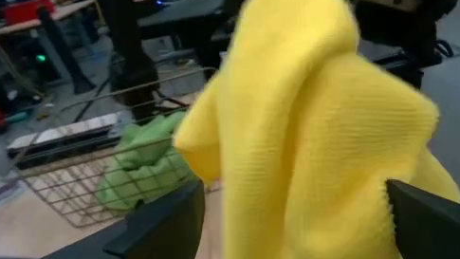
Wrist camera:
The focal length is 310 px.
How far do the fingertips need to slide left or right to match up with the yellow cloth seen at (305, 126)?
0.3 cm right
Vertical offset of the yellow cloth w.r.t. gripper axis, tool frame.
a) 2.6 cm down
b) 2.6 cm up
b)
